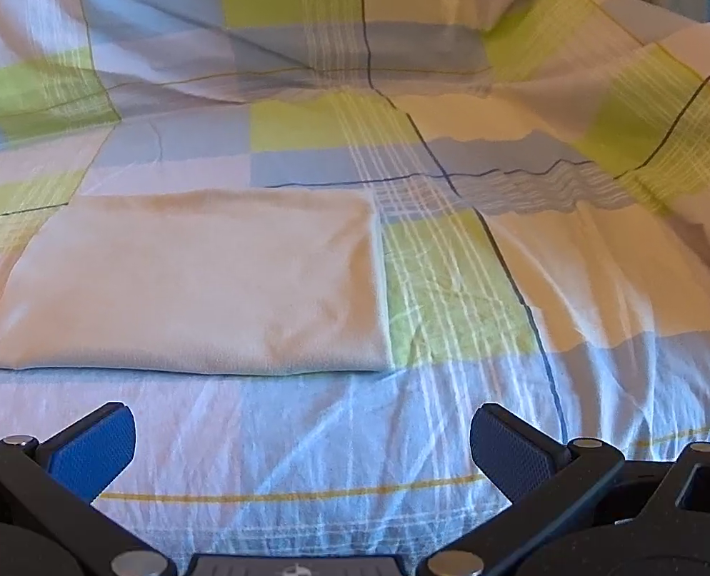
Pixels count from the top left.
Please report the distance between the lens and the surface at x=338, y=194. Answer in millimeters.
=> 395 millimeters
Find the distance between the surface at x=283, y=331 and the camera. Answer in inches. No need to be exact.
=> 12 inches
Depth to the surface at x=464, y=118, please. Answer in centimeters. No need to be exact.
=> 56 centimeters
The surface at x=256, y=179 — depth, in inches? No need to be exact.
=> 18 inches
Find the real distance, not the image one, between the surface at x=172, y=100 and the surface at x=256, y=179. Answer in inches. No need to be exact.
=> 9 inches
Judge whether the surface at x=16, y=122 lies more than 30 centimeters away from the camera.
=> yes
